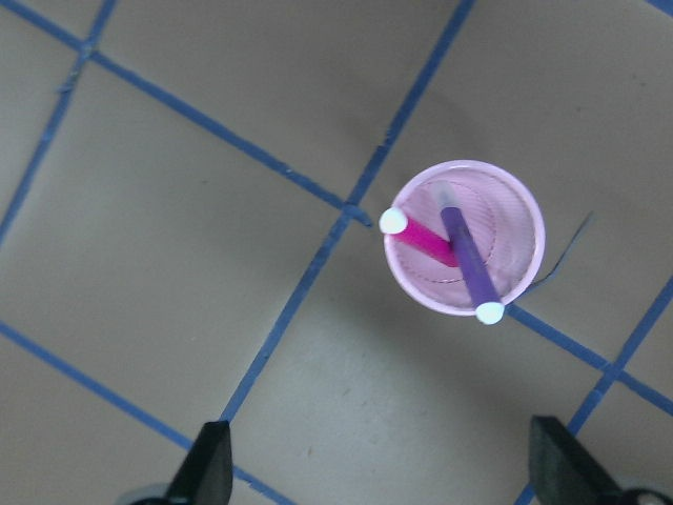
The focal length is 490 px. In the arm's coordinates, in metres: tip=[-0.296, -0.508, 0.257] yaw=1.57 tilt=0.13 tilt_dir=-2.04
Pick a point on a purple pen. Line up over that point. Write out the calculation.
Purple pen: pixel (489, 309)
Going straight down, the gripper lands at: (389, 306)
Error right in the image ≈ 0.063 m
Error up in the image ≈ 0.015 m
Image right, in the arm's axes = (cos(yaw), sin(yaw)) = (cos(1.57), sin(1.57)) = (0.001, 1.000)
Image up, in the arm's axes = (-sin(yaw), cos(yaw)) = (-1.000, 0.001)
Move = error right · image right + error up · image up = 0.063 · (0.001, 1.000) + 0.015 · (-1.000, 0.001) = (-0.015, 0.063) m
New position = tip + move = (-0.296, -0.508) + (-0.015, 0.063) = (-0.311, -0.445) m
Length of the move = √((-0.015)² + 0.063²) = 0.065 m
Lined up before moving (within 0.02 m)? 0.065 ≥ 0.02, so no
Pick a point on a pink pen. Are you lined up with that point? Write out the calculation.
Pink pen: pixel (395, 223)
Going straight down, the gripper lands at: (389, 306)
Error right in the image ≈ 0.006 m
Error up in the image ≈ 0.070 m
Image right, in the arm's axes = (cos(yaw), sin(yaw)) = (cos(1.57), sin(1.57)) = (0.001, 1.000)
Image up, in the arm's axes = (-sin(yaw), cos(yaw)) = (-1.000, 0.001)
Move = error right · image right + error up · image up = 0.006 · (0.001, 1.000) + 0.070 · (-1.000, 0.001) = (-0.070, 0.006) m
New position = tip + move = (-0.296, -0.508) + (-0.070, 0.006) = (-0.366, -0.502) m
Length of the move = √((-0.070)² + 0.006²) = 0.070 m
Lined up (within 0.02 m)? 0.070 ≥ 0.02, so no
